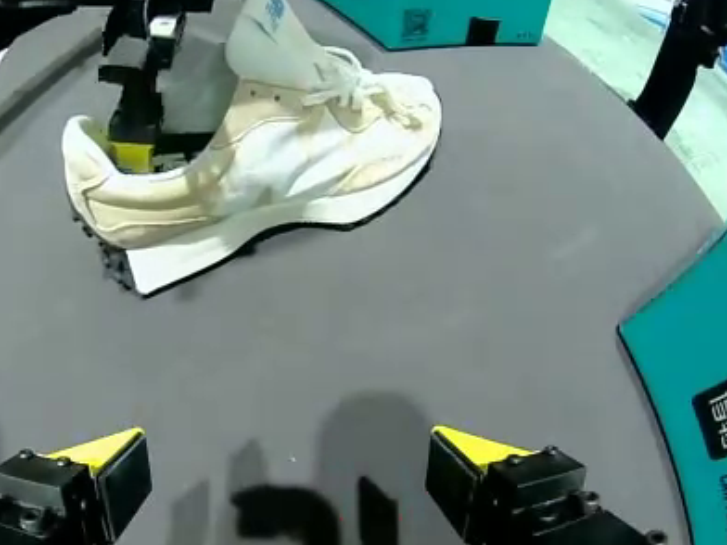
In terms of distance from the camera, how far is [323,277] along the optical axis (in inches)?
10.41

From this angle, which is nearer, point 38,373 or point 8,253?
point 38,373

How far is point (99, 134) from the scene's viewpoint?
0.181 metres

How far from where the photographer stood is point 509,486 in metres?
0.072

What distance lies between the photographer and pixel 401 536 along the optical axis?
0.184 meters

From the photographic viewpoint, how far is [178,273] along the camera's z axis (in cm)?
24.4

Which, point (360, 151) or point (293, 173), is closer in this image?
point (293, 173)

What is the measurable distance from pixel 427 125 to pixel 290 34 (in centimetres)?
13.0

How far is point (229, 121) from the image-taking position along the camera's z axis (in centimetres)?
19.2

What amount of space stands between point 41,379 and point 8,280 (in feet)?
0.359

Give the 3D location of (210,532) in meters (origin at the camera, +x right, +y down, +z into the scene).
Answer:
(-0.079, 0.146, 0.172)

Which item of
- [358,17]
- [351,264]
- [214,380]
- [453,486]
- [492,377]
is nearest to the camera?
[453,486]

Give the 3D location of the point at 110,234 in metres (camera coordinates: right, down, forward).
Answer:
(-0.151, -0.025, 0.202)

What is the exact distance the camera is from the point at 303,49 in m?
0.201

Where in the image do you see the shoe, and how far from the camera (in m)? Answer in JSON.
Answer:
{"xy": [282, 147], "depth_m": 0.219}

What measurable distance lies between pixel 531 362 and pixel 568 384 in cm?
3.5

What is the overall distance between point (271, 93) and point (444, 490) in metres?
0.204

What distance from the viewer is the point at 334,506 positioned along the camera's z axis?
0.624 ft
